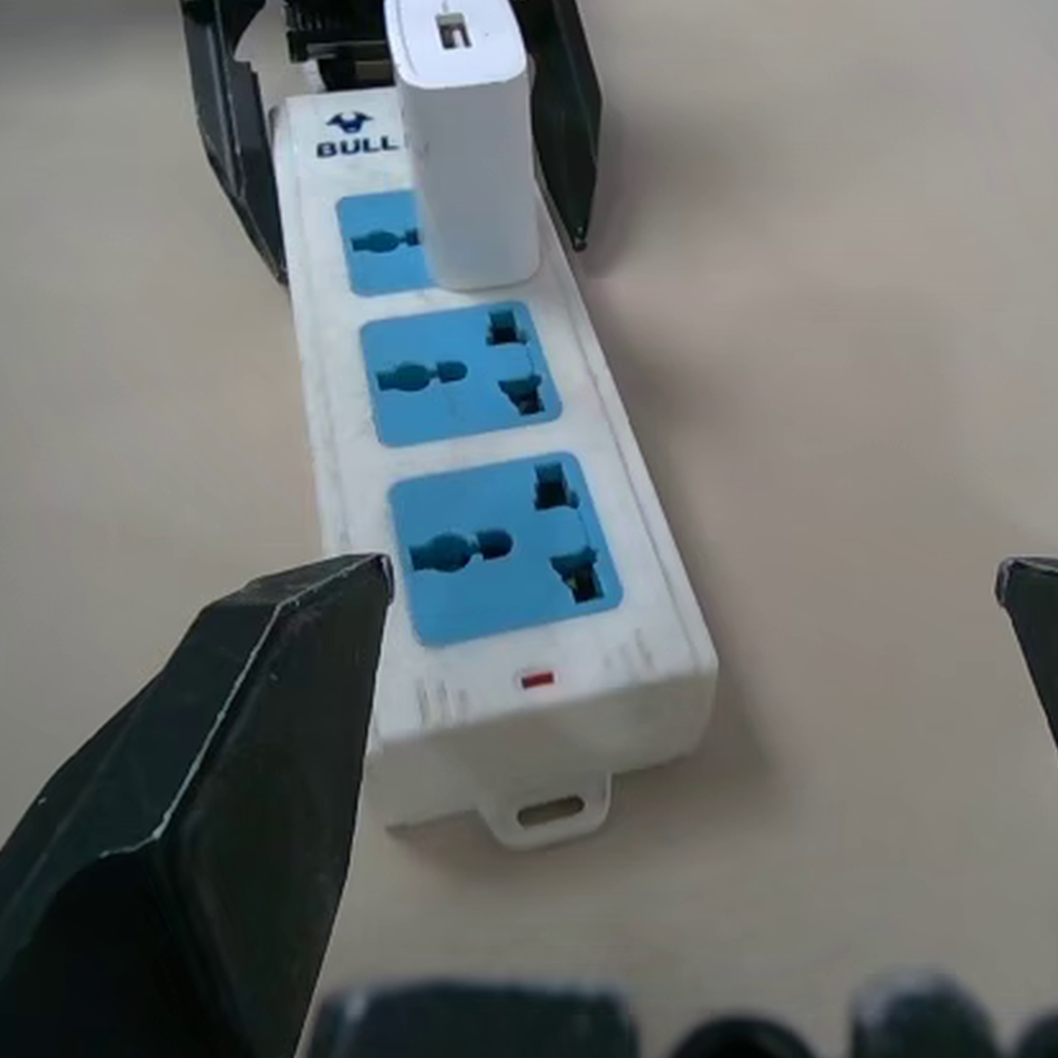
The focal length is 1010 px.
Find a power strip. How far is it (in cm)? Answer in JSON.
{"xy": [545, 663], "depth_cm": 15.7}
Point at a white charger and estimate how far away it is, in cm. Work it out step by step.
Location: (451, 29)
Endpoints: (407, 142), (531, 121)
Apparent size = sqrt((531 - 407)**2 + (142 - 121)**2) = 126 px
Real size ~ 2.3 cm
Depth = focal length * real size / apparent size = 1010 * 2.3 / 126 = 18.4 cm
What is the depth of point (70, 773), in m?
0.062
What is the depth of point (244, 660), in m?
0.070
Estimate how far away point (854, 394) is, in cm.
24.2
